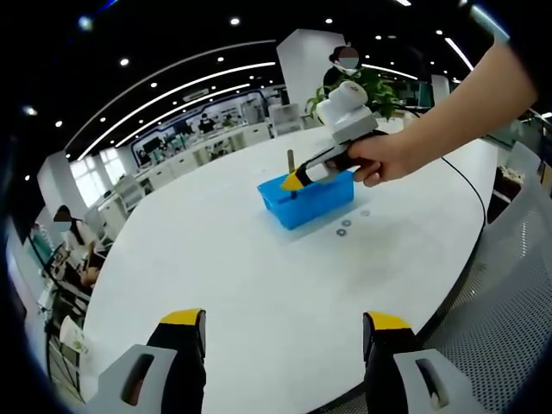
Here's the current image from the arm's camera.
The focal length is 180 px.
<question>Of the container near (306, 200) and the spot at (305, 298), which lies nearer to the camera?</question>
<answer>The spot at (305, 298) is closest.</answer>
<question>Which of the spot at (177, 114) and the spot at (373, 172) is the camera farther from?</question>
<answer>That's the spot at (177, 114).</answer>
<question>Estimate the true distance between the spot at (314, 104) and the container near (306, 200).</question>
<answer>The distance is about 59.4cm.</answer>
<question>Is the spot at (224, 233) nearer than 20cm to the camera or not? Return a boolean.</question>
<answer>false</answer>
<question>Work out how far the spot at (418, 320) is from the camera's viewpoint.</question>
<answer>Roughly 14.2cm.</answer>
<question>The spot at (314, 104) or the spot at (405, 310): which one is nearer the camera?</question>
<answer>Should be the spot at (405, 310).</answer>
